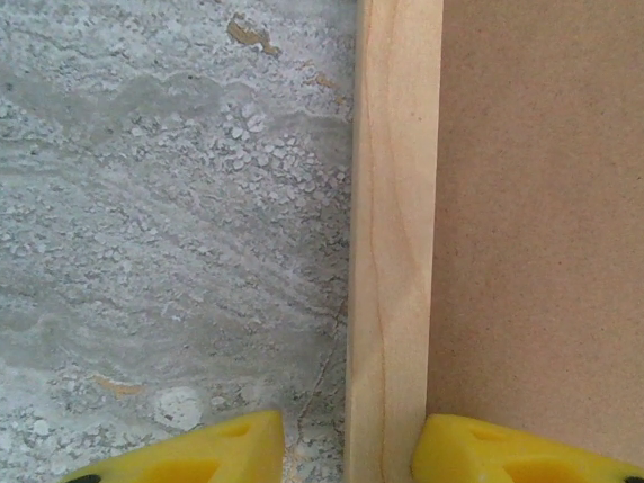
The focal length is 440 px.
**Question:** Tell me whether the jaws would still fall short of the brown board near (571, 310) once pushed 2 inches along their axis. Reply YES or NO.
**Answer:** NO.

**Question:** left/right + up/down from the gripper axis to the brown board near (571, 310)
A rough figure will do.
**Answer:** 2 inches right, then 1 inch up.

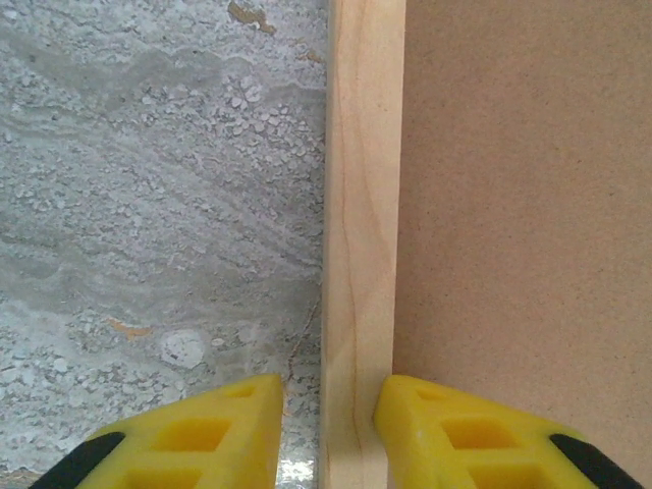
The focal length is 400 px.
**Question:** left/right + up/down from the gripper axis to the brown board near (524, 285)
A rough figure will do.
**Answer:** 2 inches right, then 1 inch up.

